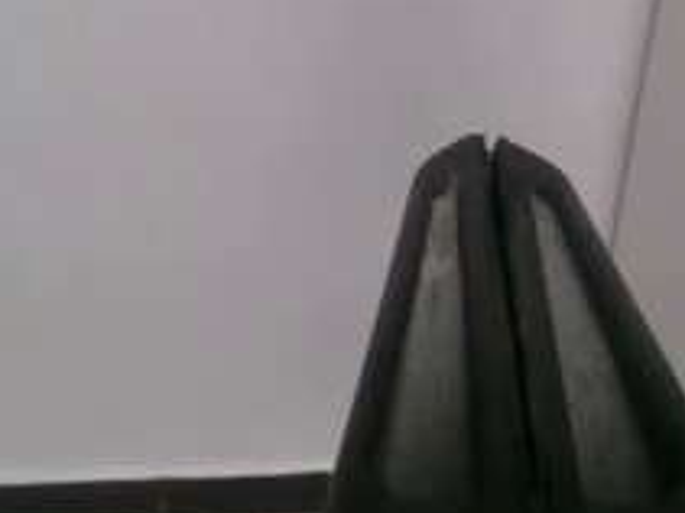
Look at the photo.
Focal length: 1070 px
Q1. Identify whichever of the spot at pixel (37, 89) and the spot at pixel (280, 387) lies farther from the camera.
A1. The spot at pixel (280, 387).

Q2. So how far away from us is the spot at pixel (589, 163) in this picture? Measure in centimetres. A rough figure will do.
A2. 75cm.

Q3. Identify whichever of the spot at pixel (261, 225) and the spot at pixel (66, 485) lies farther from the camera.
A3. The spot at pixel (66, 485).

Q4. how far away is the spot at pixel (95, 209) from the camera in this shot
Measure in centimetres. A rough figure will do.
A4. 77cm.

